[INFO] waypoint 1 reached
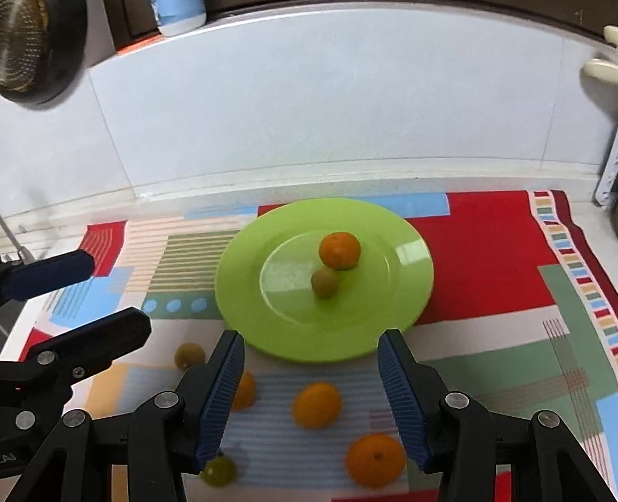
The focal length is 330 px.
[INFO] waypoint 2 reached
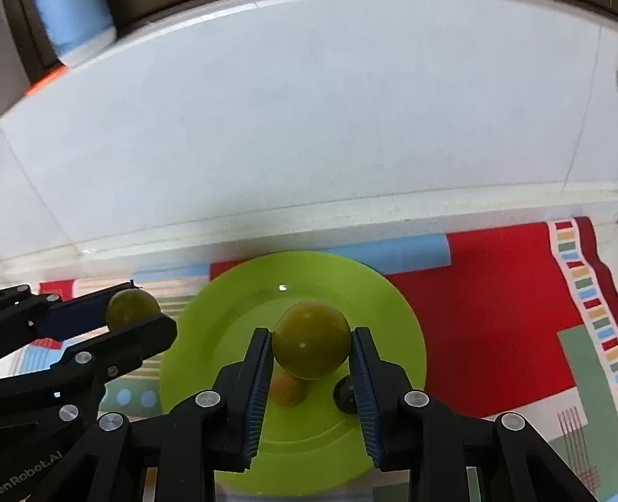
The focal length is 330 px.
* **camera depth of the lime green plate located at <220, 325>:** 28.8 centimetres
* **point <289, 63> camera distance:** 20.8 centimetres
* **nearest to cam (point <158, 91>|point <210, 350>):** point <158, 91>
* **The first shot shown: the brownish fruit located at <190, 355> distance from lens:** 26.1 centimetres
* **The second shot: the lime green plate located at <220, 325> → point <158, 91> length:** 20.9 centimetres
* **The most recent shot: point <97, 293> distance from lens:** 13.8 centimetres
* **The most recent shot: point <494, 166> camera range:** 27.1 centimetres
